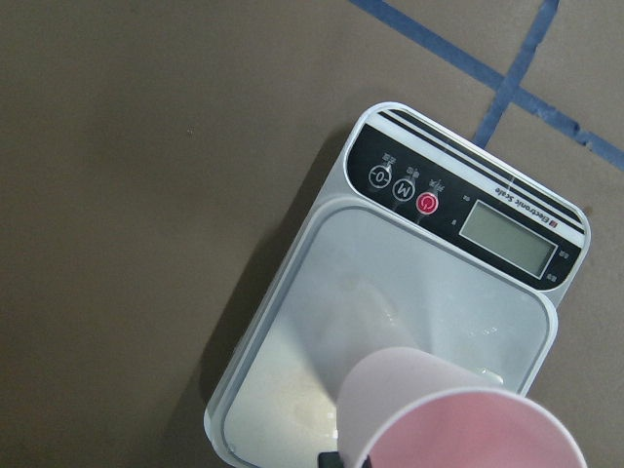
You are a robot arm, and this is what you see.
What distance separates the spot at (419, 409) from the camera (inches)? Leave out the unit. 8.5
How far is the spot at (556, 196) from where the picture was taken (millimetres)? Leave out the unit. 247
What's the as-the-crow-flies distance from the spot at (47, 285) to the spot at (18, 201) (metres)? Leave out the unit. 0.046
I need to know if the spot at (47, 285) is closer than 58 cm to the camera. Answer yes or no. yes
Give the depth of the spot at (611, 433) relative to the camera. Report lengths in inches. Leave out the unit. 11.4
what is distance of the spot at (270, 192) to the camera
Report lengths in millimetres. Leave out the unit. 251
